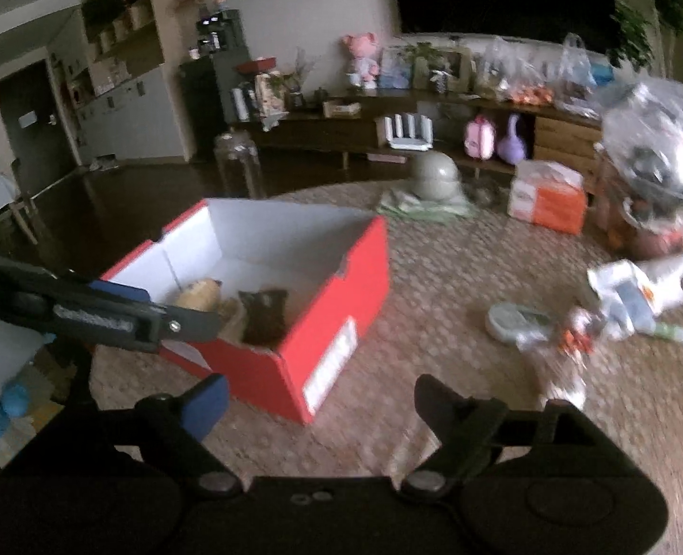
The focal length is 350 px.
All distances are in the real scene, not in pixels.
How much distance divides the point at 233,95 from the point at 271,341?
2.462 m

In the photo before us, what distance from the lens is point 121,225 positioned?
2.118 meters

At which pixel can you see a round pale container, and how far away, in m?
(516,321), 0.357 m

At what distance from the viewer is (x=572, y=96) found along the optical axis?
4.229ft

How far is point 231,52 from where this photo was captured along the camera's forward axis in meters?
2.148

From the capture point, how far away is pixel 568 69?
48.54 inches

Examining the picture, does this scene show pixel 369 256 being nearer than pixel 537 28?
Yes

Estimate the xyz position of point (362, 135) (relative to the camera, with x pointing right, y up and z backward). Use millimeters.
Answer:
(129, 820, -1933)

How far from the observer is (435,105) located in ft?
6.017

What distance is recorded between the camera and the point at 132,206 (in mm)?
2361

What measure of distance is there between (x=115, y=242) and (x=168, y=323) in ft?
7.353

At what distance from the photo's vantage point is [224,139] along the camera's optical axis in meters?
0.529

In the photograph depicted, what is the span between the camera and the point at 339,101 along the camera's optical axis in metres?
1.916

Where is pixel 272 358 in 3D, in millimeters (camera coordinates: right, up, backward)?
(-49, -57, -242)

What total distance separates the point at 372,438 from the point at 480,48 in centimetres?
198.0

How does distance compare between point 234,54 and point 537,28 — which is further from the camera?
point 234,54

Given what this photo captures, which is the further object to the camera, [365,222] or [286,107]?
[286,107]

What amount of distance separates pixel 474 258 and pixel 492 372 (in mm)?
199

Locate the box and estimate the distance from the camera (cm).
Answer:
(283, 371), 25.1 cm
